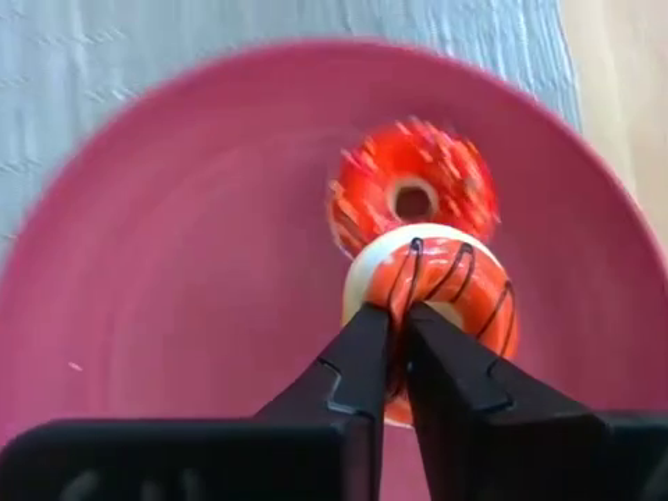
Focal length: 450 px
- i need the depth for the surface at (176, 244)
A rough figure will do.
- Depth: 0.14 m.
- i need the depth for the surface at (54, 208)
A rough figure will do.
- Depth: 0.13 m.
- i need the depth for the surface at (191, 99)
A rough figure will do.
- Depth: 0.13 m.
